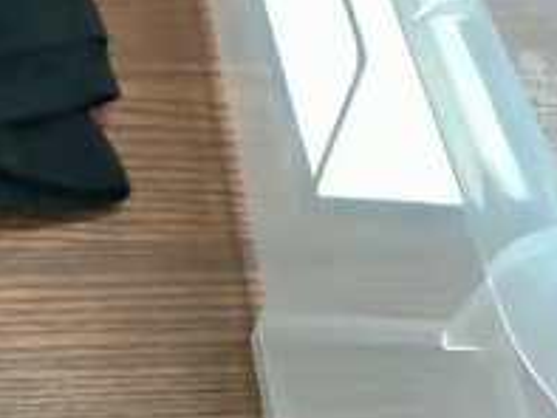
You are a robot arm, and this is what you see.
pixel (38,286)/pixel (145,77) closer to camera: pixel (38,286)
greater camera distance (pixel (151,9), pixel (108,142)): pixel (151,9)
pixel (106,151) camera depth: 11 in
